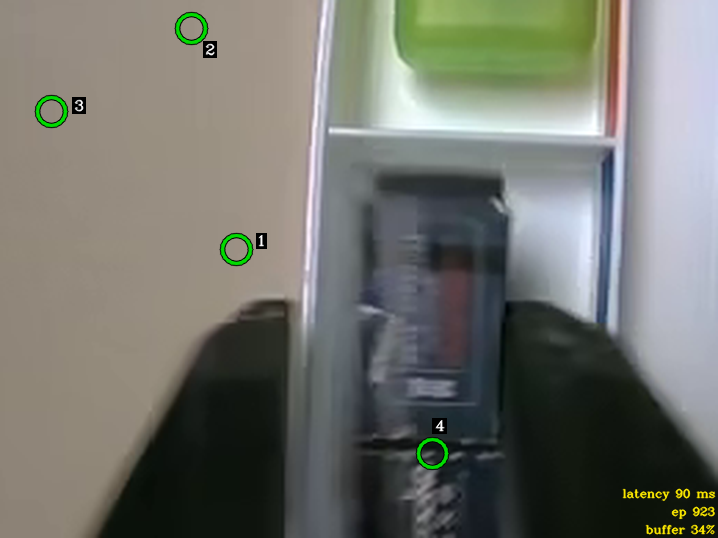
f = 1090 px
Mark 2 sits 153 mm from the camera.
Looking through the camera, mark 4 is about 131 mm away.
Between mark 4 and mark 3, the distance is 72 mm.
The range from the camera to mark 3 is 153 mm.
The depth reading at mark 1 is 149 mm.
